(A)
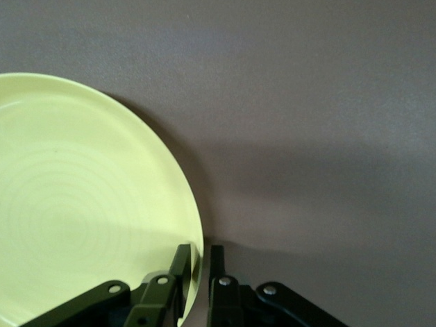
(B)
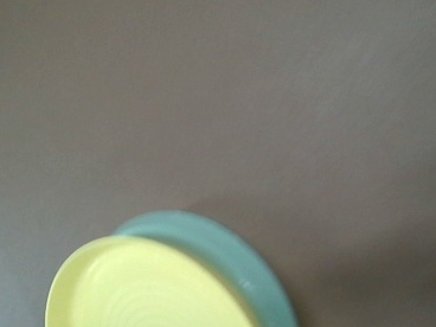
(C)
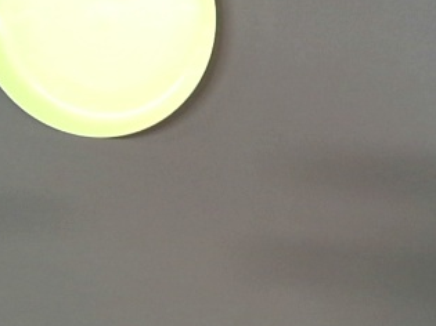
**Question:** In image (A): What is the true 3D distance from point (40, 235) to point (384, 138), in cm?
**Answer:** 21.5

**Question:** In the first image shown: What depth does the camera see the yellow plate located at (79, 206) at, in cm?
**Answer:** 16.4

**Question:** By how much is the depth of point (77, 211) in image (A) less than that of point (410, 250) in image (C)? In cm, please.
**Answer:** 28.9

